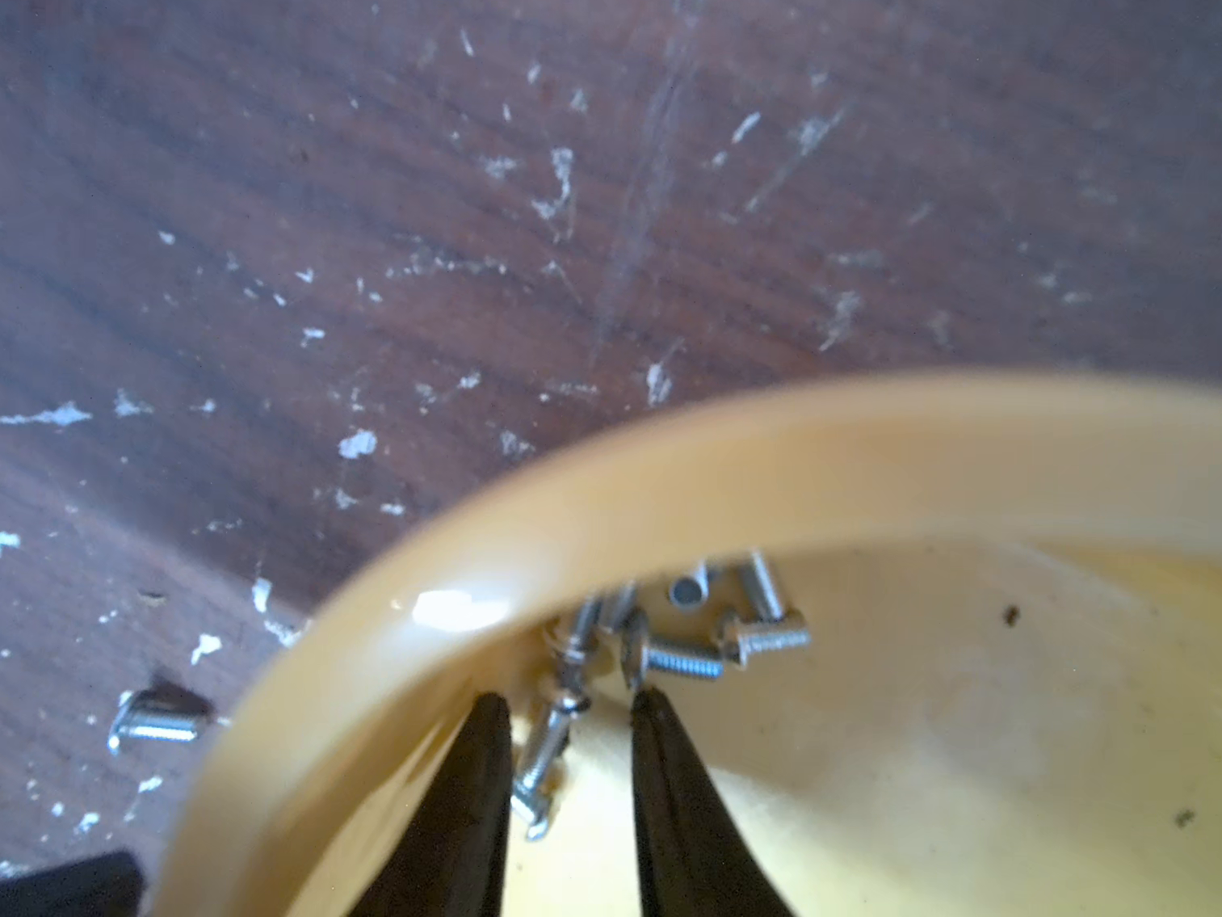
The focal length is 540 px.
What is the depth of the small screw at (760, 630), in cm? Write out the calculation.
True size ≈ 1.4 cm
Edges: (718, 645), (802, 616)
Apparent size = √((802 - 718)² + (645 - 616)²) = 89 px
Distance = focal length · true size / apparent size = 540 · 1.4 / 89 = 8.5 cm
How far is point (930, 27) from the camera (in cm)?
7.2
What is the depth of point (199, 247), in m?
0.098
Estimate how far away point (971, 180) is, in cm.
7.4
